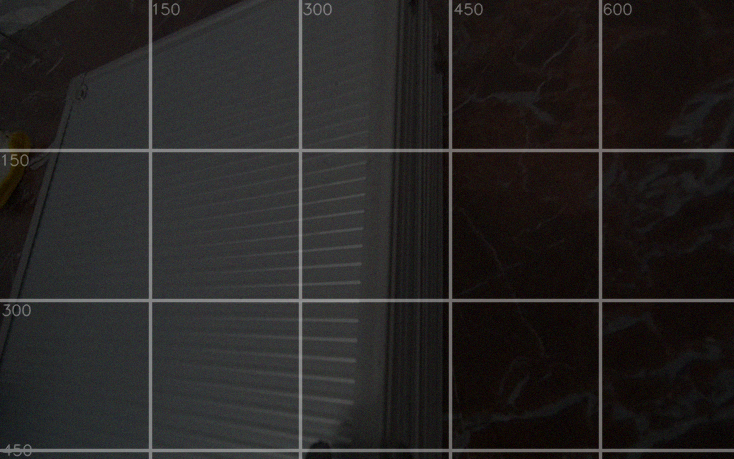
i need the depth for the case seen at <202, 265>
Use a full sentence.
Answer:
The case seen at <202, 265> sits 13.1 centimeters from the camera.
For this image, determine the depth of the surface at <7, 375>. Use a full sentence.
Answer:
The camera sees the surface at <7, 375> at a depth of 16.7 centimeters.
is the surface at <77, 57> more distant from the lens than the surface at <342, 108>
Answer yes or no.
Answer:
Yes
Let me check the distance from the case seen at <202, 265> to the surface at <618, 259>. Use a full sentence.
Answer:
The direct distance between the case seen at <202, 265> and the surface at <618, 259> works out to 14.7 centimeters.
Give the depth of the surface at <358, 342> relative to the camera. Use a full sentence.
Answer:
The camera sees the surface at <358, 342> at a depth of 9.8 centimeters.
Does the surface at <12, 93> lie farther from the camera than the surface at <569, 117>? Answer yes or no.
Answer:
Yes
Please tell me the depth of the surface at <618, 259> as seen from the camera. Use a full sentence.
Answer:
By my estimate, the surface at <618, 259> is 13.8 centimeters from the camera.
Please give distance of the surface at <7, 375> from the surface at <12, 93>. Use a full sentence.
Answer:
The distance of the surface at <7, 375> from the surface at <12, 93> is about 41.4 centimeters.
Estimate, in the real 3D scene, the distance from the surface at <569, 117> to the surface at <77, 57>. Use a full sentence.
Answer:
The 3D distance between the surface at <569, 117> and the surface at <77, 57> comes to 45.0 centimeters.
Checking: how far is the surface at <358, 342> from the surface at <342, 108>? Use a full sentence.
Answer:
The direct distance between the surface at <358, 342> and the surface at <342, 108> works out to 6.9 centimeters.
